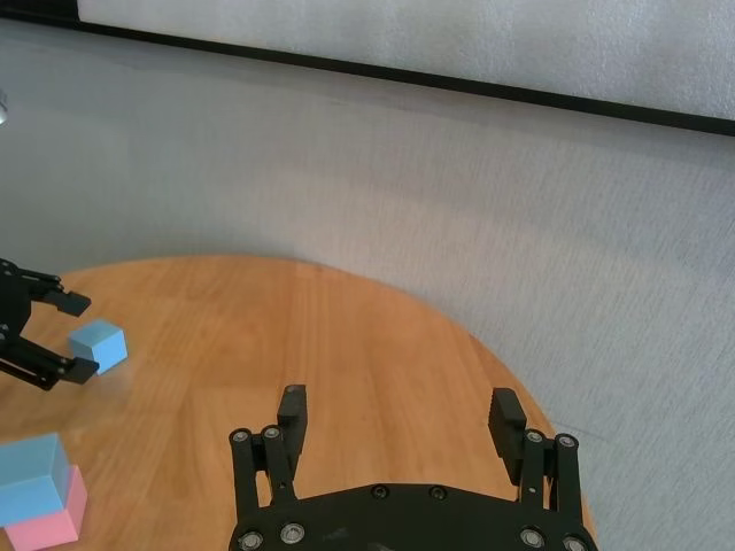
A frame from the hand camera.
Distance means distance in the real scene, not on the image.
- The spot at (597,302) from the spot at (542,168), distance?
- Around 0.154 metres
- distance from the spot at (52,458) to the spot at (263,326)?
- Around 0.239 metres
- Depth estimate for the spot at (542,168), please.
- Around 0.443 metres
